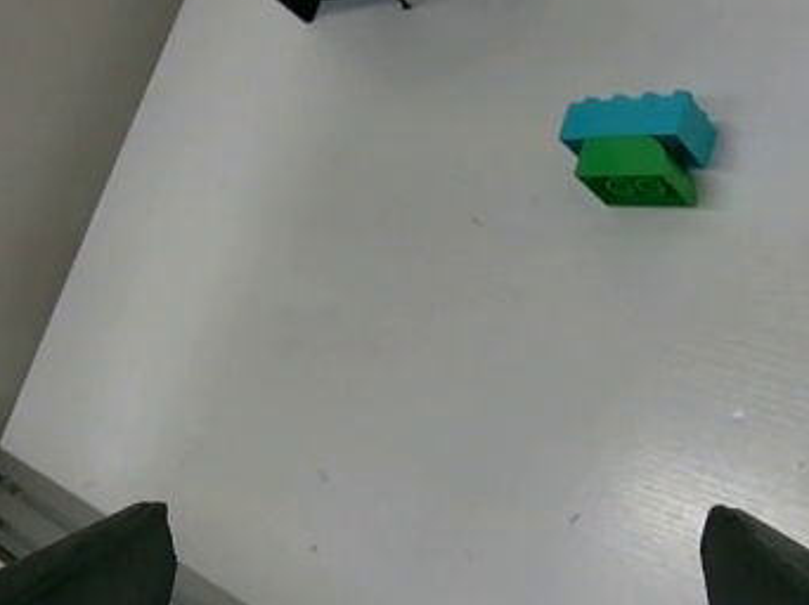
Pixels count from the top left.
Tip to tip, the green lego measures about 4.9 centimetres.
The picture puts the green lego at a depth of 40.2 centimetres.
